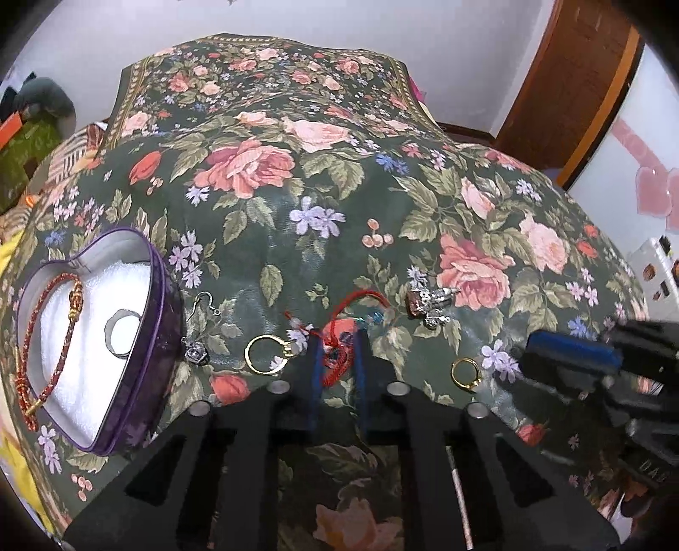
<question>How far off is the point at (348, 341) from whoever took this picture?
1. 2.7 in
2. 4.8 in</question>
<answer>2</answer>
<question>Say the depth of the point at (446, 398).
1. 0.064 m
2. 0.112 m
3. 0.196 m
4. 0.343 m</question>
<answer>2</answer>
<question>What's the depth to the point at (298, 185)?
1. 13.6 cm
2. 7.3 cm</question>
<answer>1</answer>
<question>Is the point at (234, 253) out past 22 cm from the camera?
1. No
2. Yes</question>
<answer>1</answer>
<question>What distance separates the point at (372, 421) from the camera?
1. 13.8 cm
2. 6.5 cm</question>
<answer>2</answer>
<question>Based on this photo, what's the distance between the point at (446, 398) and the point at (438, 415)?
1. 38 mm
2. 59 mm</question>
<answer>2</answer>
